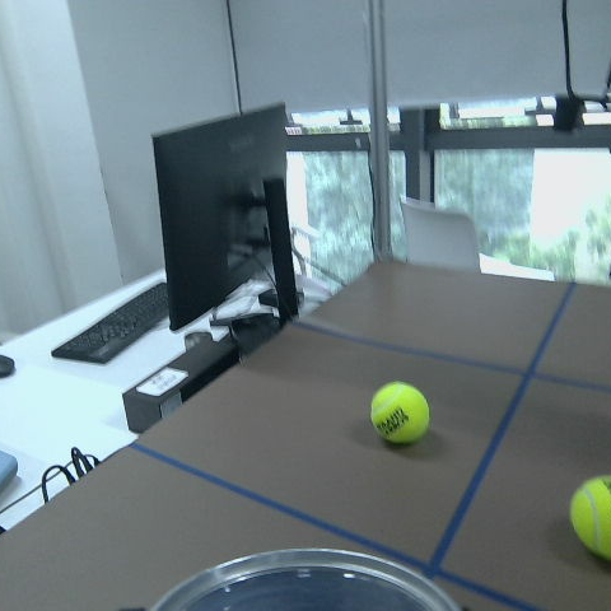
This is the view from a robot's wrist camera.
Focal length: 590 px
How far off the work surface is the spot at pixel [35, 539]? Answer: 0 mm
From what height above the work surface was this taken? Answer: 432 mm
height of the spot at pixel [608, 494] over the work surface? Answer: 63 mm
